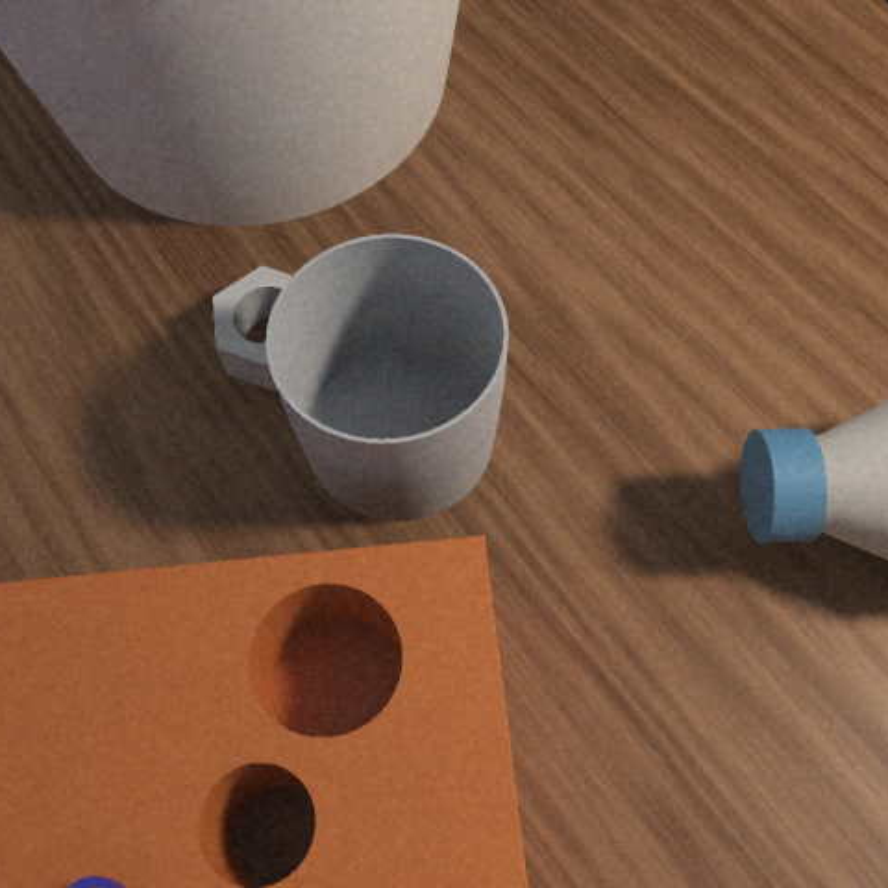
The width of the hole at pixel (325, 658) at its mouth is 4 cm.
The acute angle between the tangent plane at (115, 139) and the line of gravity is 8 degrees.
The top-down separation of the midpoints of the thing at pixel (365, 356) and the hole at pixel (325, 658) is 8 cm.
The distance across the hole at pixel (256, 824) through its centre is 3 cm.
